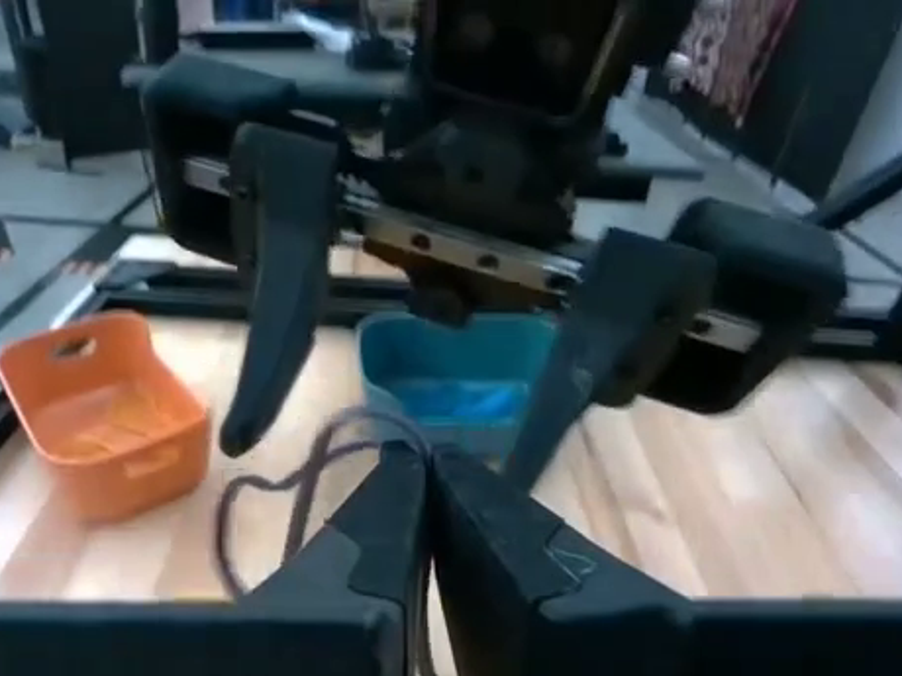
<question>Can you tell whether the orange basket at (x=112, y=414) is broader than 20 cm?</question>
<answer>No</answer>
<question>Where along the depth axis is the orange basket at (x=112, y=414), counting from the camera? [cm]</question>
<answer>45.9</answer>
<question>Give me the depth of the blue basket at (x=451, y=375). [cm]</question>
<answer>50.2</answer>
